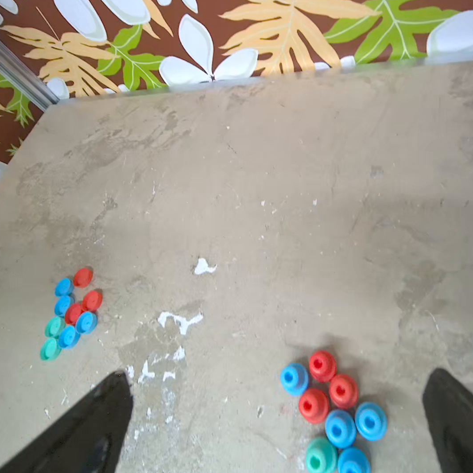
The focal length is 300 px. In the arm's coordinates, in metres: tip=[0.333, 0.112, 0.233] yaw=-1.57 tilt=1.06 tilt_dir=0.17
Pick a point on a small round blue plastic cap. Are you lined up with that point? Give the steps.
Small round blue plastic cap: at (340, 431)
Where the gripper would land if it went straight down: (341, 409)
Error right in the image ≈ -0.002 m
Error up in the image ≈ -0.014 m
Image right, in the arm's axes = (cos(yaw), sin(yaw)) = (cos(-1.57), sin(-1.57)) = (0.001, -1.000)
Image up, in the arm's axes = (-sin(yaw), cos(yaw)) = (1.000, 0.001)
Move = error right × image right + error up × image up = -0.002 × (0.001, -1.000) + (-0.014) × (1.000, 0.001) = (-0.014, 0.002) m
Goal = tip + move = (0.333, 0.112) + (-0.014, 0.002) = (0.319, 0.114) m
Distance to move = √((-0.014)² + 0.002²) = 0.014 m
Lined up (within 0.02 m)? 0.014 < 0.02, so yes
